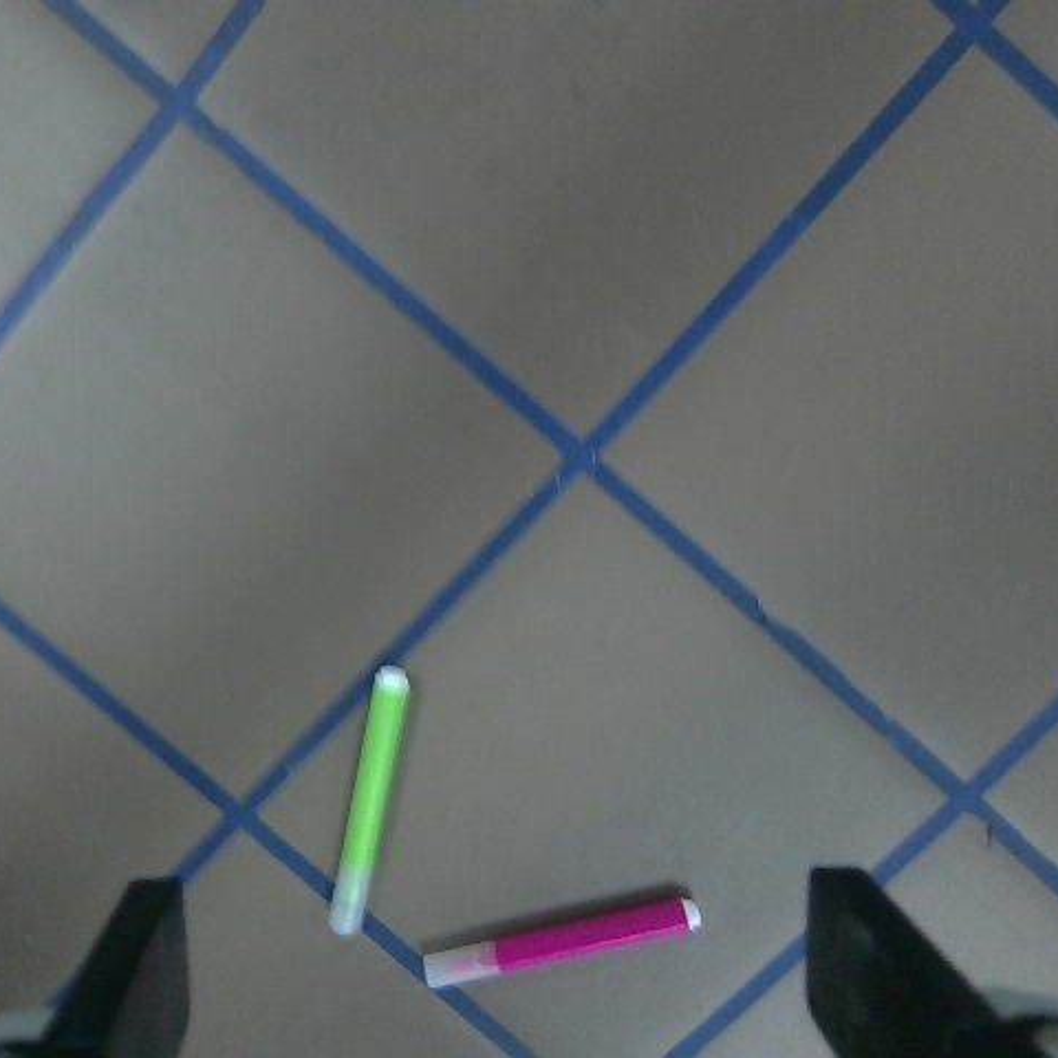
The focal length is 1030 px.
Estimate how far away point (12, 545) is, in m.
0.487
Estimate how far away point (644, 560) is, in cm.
46.5
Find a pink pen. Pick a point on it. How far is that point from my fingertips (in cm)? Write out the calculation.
Where the fingertips would meet: pixel (489, 898), depth ≈ 16.0 cm
Pink pen: pixel (666, 920), depth ≈ 47.8 cm
Ahead = object depth − fingertip depth = 47.8 − 16.0 = 31.8 cm
Right of the fingertips ≈ 10.6 cm
Down from the fingertips ≈ 12.5 cm
Distance = √(ahead² + right² + down²) = √(31.8² + 10.6² + 12.5²) = 35.8 cm
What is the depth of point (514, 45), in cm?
43.6
